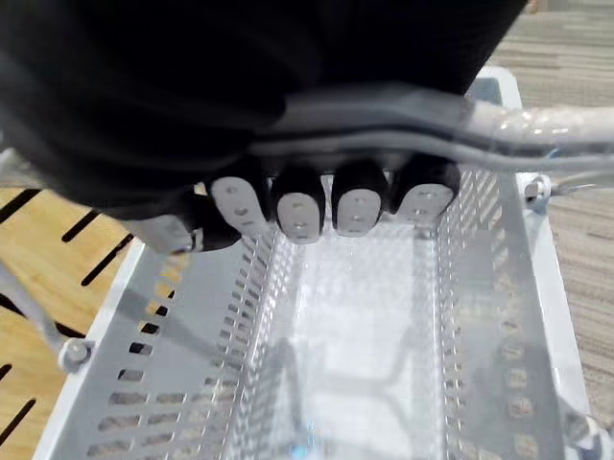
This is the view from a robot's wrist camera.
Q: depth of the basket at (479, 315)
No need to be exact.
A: Close to 19 centimeters.
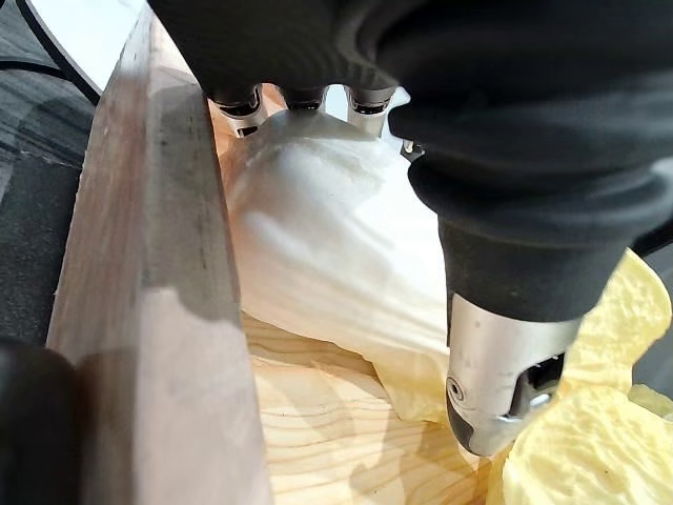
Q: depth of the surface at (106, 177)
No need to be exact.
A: Close to 11 centimeters.
